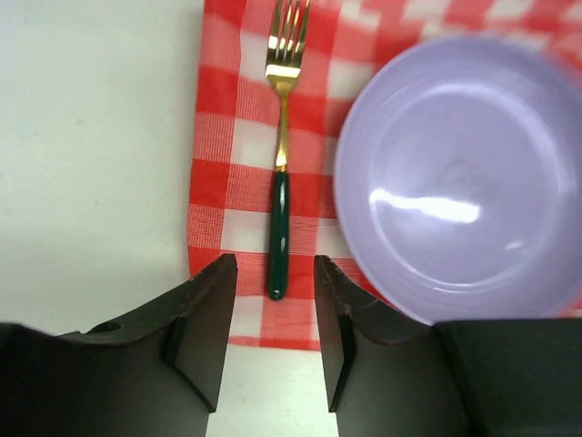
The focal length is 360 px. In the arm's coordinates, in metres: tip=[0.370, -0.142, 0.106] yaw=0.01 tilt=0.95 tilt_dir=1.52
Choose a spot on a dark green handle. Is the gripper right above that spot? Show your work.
Dark green handle: at (277, 270)
Where the gripper would land: (273, 256)
Error right in the image ≈ 0.003 m
Error up in the image ≈ -0.009 m
Image right, in the arm's axes = (cos(yaw), sin(yaw)) = (cos(0.01), sin(0.01)) = (1.000, 0.010)
Image up, in the arm's axes = (-sin(yaw), cos(yaw)) = (-0.010, 1.000)
Move = error right × image right + error up × image up = 0.003 × (1.000, 0.010) + (-0.009) × (-0.010, 1.000) = (0.003, -0.009) m
New position = tip + move = (0.370, -0.142) + (0.003, -0.009) = (0.373, -0.151) m
Length of the move = √(0.003² + (-0.009)²) = 0.009 m
Lined up (within 0.02 m)? 0.009 < 0.02, so yes
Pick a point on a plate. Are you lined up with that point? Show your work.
Plate: at (457, 173)
Where the gripper would land: (273, 256)
Error right in the image ≈ 0.134 m
Error up in the image ≈ 0.059 m
Image right, in the arm's axes = (cos(yaw), sin(yaw)) = (cos(0.01), sin(0.01)) = (1.000, 0.010)
Image up, in the arm's axes = (-sin(yaw), cos(yaw)) = (-0.010, 1.000)
Move = error right × image right + error up × image up = 0.134 × (1.000, 0.010) + 0.059 × (-0.010, 1.000) = (0.133, 0.060) m
New position = tip + move = (0.370, -0.142) + (0.133, 0.060) = (0.503, -0.082) m
Length of the move = √(0.133² + 0.060²) = 0.146 m
Lined up (within 0.02 m)? 0.146 ≥ 0.02, so no
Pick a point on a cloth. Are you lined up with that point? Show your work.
Cloth: at (356, 35)
Where the gripper would land: (273, 256)
Error right in the image ≈ 0.058 m
Error up in the image ≈ 0.151 m
Image right, in the arm's axes = (cos(yaw), sin(yaw)) = (cos(0.01), sin(0.01)) = (1.000, 0.010)
Image up, in the arm's axes = (-sin(yaw), cos(yaw)) = (-0.010, 1.000)
Move = error right × image right + error up × image up = 0.058 × (1.000, 0.010) + 0.151 × (-0.010, 1.000) = (0.056, 0.152) m
New position = tip + move = (0.370, -0.142) + (0.056, 0.152) = (0.426, 0.010) m
Length of the move = √(0.056² + 0.152²) = 0.162 m
Lined up (within 0.02 m)? 0.162 ≥ 0.02, so no
